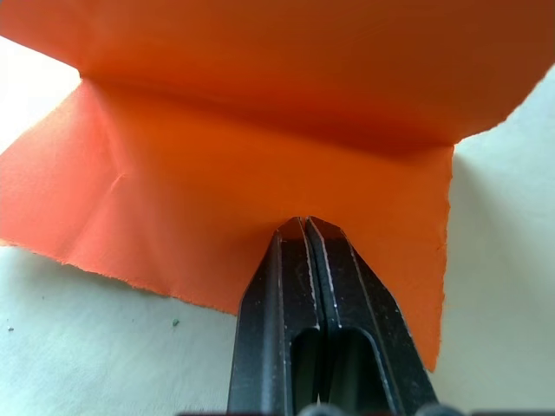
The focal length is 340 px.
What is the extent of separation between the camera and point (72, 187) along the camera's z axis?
10.8 centimetres

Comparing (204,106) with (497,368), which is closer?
(497,368)

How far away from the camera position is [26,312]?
3.82 inches

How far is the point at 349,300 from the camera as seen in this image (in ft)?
0.207

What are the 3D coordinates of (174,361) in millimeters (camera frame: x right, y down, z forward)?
(-26, 40, 88)

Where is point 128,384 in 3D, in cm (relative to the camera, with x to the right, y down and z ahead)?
(-3.8, 4.6, 8.7)

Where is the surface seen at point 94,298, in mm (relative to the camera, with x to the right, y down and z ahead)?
(-52, 26, 96)

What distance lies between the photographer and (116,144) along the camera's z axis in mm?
115

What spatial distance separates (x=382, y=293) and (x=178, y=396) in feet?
0.189

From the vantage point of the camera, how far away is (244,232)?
10.0 cm

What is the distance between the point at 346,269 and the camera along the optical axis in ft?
0.227

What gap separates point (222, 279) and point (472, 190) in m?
0.082

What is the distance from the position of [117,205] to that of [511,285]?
0.117 meters

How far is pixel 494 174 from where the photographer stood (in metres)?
0.111

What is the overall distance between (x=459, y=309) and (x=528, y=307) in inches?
0.75

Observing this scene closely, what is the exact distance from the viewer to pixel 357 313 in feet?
0.200

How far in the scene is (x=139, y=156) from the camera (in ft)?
0.369

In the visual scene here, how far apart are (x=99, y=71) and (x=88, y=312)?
0.265ft

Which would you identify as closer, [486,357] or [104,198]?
[486,357]

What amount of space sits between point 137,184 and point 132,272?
0.090 ft

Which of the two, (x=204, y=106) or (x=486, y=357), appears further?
(x=204, y=106)
